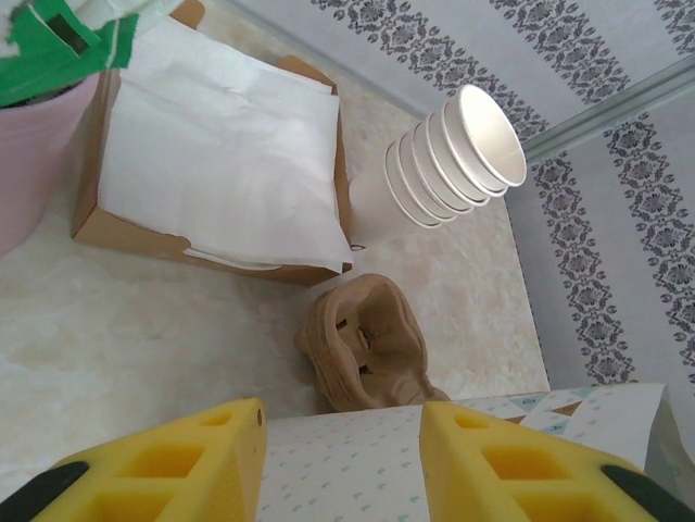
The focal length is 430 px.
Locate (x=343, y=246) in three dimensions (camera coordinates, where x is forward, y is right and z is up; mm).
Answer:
(360, 3, 15)

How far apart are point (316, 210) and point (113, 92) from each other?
0.173 meters

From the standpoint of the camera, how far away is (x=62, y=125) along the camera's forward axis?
6.82 inches

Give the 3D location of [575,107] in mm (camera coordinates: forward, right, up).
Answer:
(735, 408, 273)

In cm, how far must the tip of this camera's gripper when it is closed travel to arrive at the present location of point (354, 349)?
29.3

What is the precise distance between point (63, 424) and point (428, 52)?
59.3cm

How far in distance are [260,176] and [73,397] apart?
0.203m

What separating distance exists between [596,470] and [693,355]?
730 millimetres

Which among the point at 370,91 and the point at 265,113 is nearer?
the point at 265,113

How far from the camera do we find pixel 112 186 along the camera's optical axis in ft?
0.863

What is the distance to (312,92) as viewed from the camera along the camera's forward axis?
16.53 inches

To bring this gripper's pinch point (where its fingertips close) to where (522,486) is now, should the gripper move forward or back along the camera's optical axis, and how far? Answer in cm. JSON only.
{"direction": "back", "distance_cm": 3.5}

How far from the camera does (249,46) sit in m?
0.460

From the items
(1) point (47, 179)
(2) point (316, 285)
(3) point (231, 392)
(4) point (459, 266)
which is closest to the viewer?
(1) point (47, 179)

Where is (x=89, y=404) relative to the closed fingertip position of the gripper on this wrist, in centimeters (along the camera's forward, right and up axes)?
(17.0, -15.7, -5.3)

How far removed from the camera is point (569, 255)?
0.761 m

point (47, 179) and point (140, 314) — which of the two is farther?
point (140, 314)

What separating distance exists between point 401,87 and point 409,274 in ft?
1.013

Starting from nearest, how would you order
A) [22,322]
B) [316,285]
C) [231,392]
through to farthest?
[22,322] → [231,392] → [316,285]

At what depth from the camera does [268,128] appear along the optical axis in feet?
1.225

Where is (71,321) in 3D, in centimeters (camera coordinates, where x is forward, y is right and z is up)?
(27.1, -17.2, -3.6)

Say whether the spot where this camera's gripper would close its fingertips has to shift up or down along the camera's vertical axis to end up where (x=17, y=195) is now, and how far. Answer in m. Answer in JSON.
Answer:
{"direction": "up", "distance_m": 0.068}

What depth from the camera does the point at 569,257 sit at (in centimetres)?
76.1

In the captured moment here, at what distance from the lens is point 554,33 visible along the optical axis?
0.583m

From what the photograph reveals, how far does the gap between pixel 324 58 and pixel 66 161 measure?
38.7cm

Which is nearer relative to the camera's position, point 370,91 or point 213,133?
point 213,133

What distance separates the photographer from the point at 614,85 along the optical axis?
0.692 m
